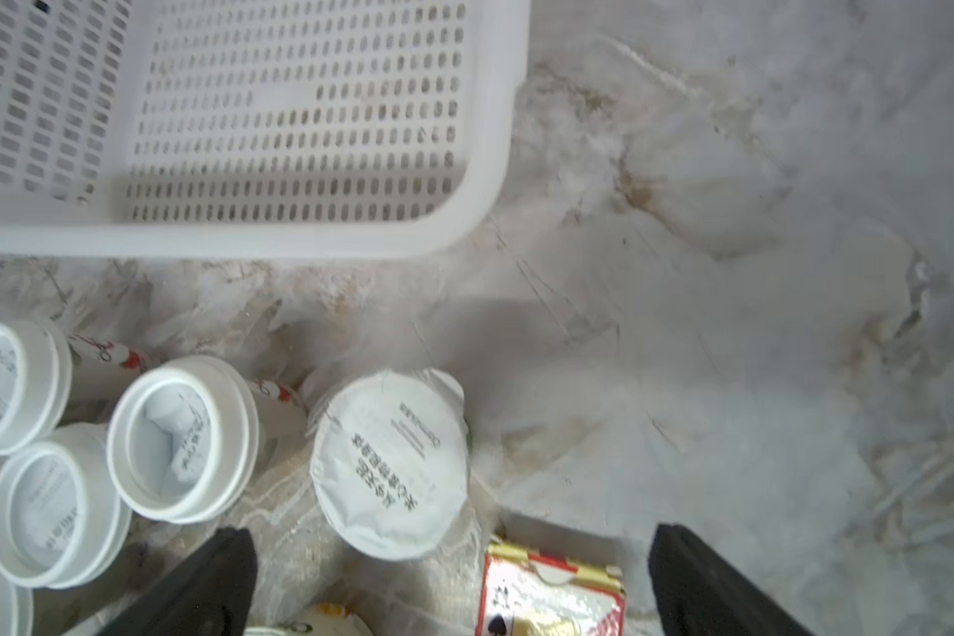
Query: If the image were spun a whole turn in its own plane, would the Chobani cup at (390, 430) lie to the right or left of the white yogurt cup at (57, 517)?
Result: right
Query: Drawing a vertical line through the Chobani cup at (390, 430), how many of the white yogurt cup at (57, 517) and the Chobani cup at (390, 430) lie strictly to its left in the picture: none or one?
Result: one
